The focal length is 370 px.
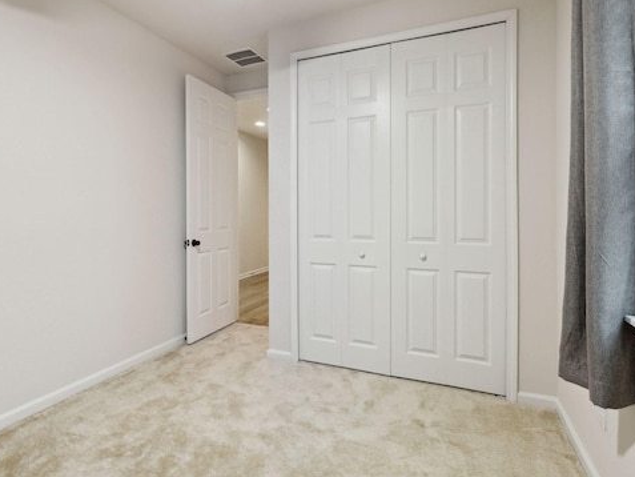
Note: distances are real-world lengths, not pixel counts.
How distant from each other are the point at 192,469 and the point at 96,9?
2862 millimetres

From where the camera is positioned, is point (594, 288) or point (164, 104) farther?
point (164, 104)

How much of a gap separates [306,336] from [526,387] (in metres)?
1.45

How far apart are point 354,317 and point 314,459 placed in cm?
111

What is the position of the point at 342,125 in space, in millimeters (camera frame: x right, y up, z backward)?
(176, 808, -2666)

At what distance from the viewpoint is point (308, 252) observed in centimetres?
283

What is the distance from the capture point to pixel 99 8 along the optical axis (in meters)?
2.46

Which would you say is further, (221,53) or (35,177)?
(221,53)

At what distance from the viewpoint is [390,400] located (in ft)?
7.60

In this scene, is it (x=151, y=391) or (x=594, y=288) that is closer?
(x=594, y=288)

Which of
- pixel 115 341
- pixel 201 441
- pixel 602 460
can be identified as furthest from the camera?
pixel 115 341

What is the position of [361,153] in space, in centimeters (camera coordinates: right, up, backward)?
(30, 60, -263)

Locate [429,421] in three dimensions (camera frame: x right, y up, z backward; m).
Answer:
(0.60, -0.99, -2.08)

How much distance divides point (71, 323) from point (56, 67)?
5.27 feet

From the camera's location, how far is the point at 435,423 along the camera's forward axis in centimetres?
207

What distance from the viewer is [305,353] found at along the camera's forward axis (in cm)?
288

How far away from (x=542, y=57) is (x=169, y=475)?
290 centimetres

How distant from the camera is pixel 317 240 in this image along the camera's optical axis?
280cm

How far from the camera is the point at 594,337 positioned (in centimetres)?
120

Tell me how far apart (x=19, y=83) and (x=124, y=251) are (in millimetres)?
1227

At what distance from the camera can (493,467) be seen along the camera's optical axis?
67.8 inches

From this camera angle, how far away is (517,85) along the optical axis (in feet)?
7.37

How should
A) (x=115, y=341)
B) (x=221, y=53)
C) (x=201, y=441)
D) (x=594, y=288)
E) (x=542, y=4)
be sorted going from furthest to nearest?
(x=221, y=53) > (x=115, y=341) > (x=542, y=4) > (x=201, y=441) > (x=594, y=288)
